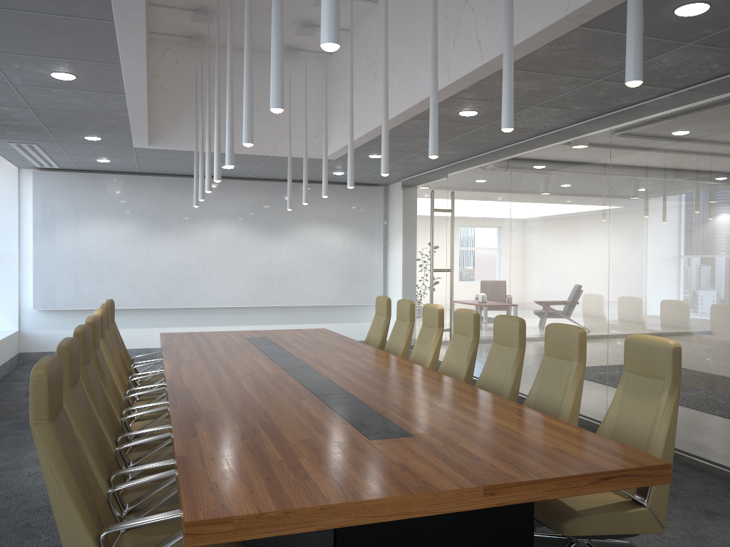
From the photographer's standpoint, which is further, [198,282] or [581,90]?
[198,282]

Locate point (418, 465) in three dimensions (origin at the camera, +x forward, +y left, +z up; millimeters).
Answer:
(3035, -255, -922)

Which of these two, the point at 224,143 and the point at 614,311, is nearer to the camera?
the point at 614,311

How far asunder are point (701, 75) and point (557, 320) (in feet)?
10.8

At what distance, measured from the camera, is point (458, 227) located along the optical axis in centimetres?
1027

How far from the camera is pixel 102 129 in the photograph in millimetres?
7922

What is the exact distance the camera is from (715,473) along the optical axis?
5.59m

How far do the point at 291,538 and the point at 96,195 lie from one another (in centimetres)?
904

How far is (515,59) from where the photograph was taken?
198 inches

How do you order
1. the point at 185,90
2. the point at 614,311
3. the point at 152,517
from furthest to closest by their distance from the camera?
the point at 185,90, the point at 614,311, the point at 152,517

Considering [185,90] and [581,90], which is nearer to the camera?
[581,90]

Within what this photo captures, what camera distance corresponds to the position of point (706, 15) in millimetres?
4137

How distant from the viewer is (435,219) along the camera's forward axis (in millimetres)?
11086

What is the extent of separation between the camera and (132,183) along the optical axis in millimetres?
11682

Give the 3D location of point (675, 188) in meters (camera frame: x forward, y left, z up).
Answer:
(6.03, -2.96, 0.81)

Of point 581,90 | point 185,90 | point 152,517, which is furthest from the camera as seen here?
point 185,90

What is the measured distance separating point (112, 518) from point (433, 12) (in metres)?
3.83

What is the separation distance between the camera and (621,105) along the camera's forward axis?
649cm

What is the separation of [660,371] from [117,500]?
10.9ft

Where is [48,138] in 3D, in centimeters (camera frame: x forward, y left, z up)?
(850, 426, 182)

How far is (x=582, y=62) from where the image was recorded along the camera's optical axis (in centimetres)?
512

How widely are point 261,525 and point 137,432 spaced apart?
2.21m

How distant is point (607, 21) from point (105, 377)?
15.0 feet
